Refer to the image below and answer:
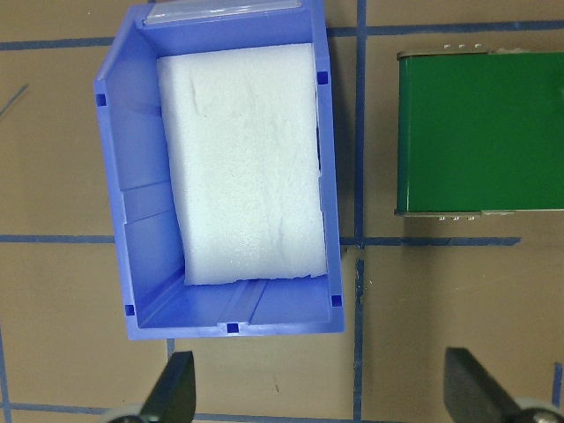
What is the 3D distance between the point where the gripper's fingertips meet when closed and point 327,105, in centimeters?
22.9

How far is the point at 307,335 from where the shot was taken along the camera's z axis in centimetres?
51.2

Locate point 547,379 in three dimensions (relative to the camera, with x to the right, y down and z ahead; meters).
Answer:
(0.320, 0.202, 0.494)

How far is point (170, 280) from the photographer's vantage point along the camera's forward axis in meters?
0.454

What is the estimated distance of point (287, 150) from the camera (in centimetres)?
44.8

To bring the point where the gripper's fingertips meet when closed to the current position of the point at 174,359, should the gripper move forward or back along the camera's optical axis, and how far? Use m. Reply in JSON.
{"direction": "back", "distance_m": 0.022}

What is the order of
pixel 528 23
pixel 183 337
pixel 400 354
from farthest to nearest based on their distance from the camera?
pixel 400 354, pixel 528 23, pixel 183 337

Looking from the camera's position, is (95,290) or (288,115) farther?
(95,290)

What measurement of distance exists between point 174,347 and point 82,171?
251mm

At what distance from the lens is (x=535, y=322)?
0.485 m

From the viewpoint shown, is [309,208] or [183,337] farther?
[309,208]

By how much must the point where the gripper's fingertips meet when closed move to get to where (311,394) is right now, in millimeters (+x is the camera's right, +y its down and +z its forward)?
(22, 175, 363)

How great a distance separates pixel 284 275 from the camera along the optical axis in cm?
46.7

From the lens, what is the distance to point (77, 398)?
1.815ft

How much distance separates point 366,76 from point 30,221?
1.482 ft

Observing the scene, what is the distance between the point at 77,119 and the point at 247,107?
0.713 ft

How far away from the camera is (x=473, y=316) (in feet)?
1.610

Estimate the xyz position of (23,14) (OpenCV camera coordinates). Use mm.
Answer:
(-310, -236, 482)

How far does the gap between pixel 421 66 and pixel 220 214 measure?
0.845 ft

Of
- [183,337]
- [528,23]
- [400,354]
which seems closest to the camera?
[183,337]

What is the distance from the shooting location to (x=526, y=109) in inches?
15.28

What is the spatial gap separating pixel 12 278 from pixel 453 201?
1.798 ft

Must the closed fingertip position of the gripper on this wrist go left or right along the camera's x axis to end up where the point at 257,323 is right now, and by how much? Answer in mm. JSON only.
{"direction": "left", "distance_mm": 37}

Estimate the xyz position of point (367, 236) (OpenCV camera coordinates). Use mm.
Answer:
(99, 28, 487)

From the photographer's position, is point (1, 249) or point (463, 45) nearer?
point (463, 45)

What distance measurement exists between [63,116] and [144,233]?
0.213 m

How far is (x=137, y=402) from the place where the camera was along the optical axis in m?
0.546
